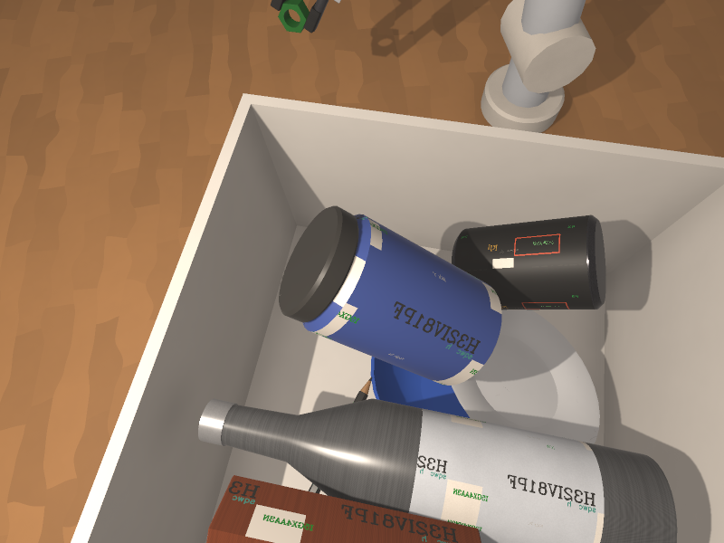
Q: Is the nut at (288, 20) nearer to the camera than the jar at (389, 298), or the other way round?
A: Weighing the jar at (389, 298) against the nut at (288, 20) for camera distance, the nearer is the jar.
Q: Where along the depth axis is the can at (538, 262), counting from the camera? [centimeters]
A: The distance from the camera to the can at (538, 262) is 34 centimetres.
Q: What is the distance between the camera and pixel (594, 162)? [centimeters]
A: From the viewpoint of this photo, pixel (594, 162) is 35 centimetres away.
